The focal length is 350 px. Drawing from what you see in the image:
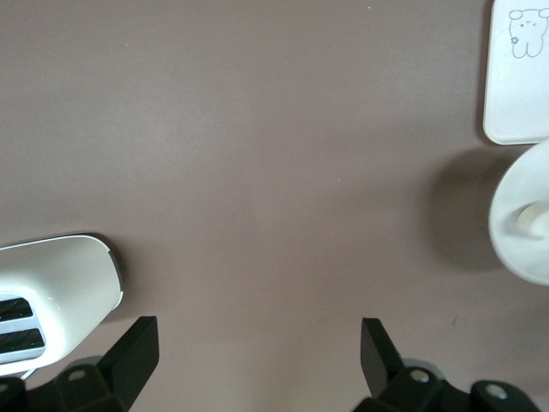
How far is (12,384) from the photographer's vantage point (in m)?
0.100

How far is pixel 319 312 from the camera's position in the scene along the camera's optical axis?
577 mm

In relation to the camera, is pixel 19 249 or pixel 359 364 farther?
pixel 359 364

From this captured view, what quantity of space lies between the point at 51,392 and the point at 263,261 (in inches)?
18.18

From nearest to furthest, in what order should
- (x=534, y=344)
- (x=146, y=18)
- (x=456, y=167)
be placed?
1. (x=146, y=18)
2. (x=456, y=167)
3. (x=534, y=344)

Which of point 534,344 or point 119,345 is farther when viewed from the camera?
point 534,344

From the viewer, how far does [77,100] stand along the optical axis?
50.9 cm

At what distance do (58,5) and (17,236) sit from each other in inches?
13.92

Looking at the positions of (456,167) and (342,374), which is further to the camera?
(342,374)

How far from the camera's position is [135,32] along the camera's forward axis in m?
0.488

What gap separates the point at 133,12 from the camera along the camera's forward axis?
1.582 ft

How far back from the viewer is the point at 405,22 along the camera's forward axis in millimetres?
479

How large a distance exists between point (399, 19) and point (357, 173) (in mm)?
222

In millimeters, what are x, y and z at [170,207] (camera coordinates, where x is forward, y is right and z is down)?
(542, -162, 2)

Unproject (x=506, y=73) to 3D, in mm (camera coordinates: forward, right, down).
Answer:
(485, 333, -190)

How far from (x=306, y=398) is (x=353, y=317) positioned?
178 millimetres

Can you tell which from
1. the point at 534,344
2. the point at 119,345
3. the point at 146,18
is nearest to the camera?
the point at 119,345

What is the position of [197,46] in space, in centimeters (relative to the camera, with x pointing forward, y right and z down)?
(49.0, -10.9, -22.5)

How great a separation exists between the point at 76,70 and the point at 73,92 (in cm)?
3.2

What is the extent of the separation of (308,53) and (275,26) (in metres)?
0.059

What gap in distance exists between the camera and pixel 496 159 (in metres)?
0.517

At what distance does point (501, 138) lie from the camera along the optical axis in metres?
0.505

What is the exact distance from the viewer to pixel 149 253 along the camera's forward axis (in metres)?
0.560
